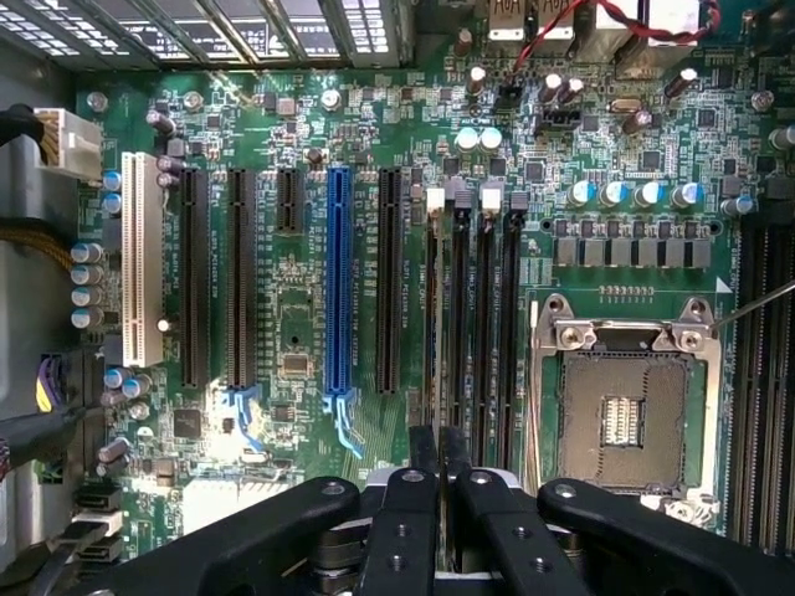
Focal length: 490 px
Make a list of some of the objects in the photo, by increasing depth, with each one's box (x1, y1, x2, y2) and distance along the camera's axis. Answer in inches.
red cable: [513, 0, 722, 73]; 6.3 in
black expansion slot: [496, 196, 527, 471]; 7.3 in
white power connector: [34, 108, 103, 181]; 7.4 in
white expansion slot: [122, 153, 164, 368]; 7.5 in
black expansion slot: [276, 168, 304, 233]; 7.6 in
black expansion slot: [226, 169, 256, 390]; 7.6 in
blue expansion slot: [324, 166, 361, 458]; 7.6 in
black memory slot: [421, 219, 437, 423]; 7.7 in
black memory slot: [471, 216, 494, 467]; 7.7 in
black expansion slot: [728, 205, 795, 555]; 7.7 in
black expansion slot: [375, 168, 402, 394]; 7.7 in
black expansion slot: [179, 168, 210, 389]; 7.7 in
black memory slot: [447, 209, 471, 427]; 7.8 in
green computer motherboard: [78, 46, 794, 558]; 7.9 in

